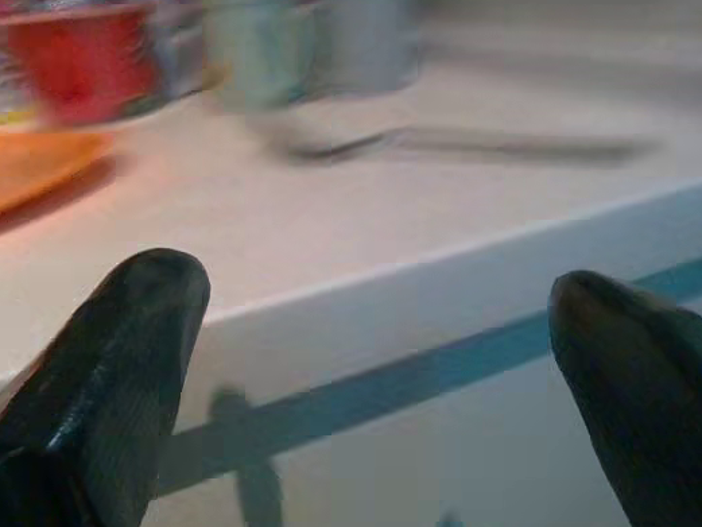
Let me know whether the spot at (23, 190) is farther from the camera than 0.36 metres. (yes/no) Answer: No
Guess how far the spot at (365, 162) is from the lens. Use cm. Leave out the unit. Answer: 27.4
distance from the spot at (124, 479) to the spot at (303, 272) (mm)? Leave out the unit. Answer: 108
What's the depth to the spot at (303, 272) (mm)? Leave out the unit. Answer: 173
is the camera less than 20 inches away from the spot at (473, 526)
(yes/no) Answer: Yes
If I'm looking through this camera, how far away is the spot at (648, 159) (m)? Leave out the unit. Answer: 0.239
